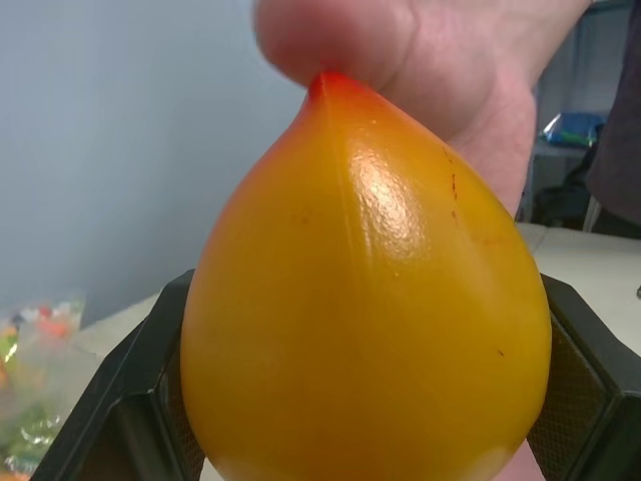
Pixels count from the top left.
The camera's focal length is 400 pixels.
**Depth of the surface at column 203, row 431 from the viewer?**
It's about 62 millimetres away.

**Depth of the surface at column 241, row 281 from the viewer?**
It's about 58 millimetres away.

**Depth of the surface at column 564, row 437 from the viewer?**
It's about 64 millimetres away.

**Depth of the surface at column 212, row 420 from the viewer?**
It's about 60 millimetres away.

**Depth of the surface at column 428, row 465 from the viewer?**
It's about 55 millimetres away.

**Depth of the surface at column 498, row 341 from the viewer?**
It's about 57 millimetres away.

